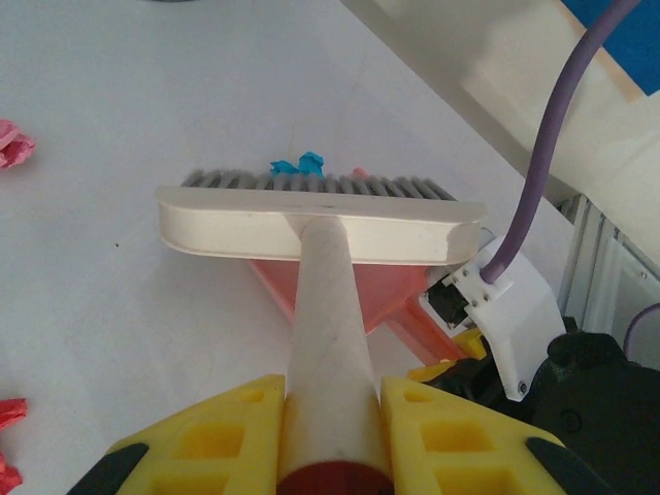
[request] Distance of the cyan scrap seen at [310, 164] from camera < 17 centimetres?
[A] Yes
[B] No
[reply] [B]
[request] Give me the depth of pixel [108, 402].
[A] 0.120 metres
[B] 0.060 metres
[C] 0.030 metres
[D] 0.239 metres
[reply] [D]
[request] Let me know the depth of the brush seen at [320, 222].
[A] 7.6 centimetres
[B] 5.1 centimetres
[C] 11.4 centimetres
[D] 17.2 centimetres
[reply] [D]
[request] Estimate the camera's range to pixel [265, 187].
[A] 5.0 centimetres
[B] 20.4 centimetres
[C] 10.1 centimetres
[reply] [B]
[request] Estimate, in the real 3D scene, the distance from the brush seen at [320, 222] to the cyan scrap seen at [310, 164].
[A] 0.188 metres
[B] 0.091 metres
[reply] [A]
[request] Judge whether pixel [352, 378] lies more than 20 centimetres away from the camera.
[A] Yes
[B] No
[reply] [B]
